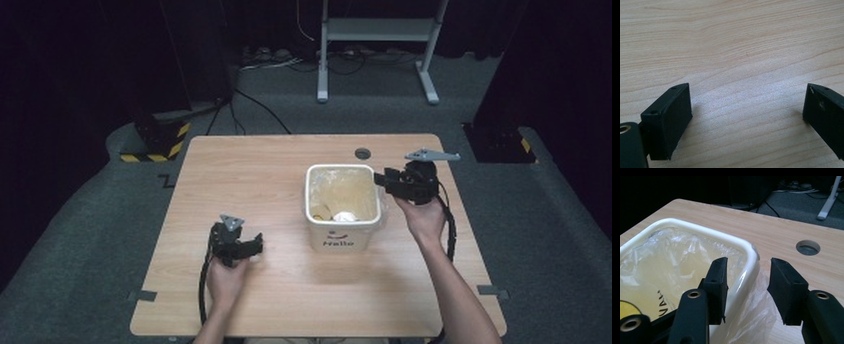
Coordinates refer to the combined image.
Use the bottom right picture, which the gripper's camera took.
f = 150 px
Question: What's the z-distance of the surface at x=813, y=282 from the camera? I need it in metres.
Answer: It's 0.273m away.

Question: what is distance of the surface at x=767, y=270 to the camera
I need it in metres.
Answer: 0.312m.

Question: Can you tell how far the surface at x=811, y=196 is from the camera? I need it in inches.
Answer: The depth is 64.1in.

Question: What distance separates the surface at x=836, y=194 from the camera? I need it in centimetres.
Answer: 152.2cm.

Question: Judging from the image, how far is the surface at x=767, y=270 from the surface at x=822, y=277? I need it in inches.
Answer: ~4.0in

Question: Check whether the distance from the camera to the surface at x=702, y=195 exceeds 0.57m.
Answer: Yes

